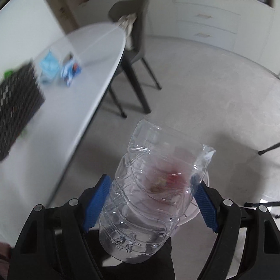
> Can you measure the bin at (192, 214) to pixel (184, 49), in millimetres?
Around 1785 millimetres
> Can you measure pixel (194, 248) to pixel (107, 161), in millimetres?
Around 925 millimetres
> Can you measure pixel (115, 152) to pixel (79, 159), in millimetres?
Around 358 millimetres
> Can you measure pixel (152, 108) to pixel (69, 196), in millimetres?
Around 1054 millimetres
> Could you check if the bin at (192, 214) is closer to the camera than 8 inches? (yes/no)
No
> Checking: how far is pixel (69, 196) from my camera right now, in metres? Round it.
Around 0.97 metres
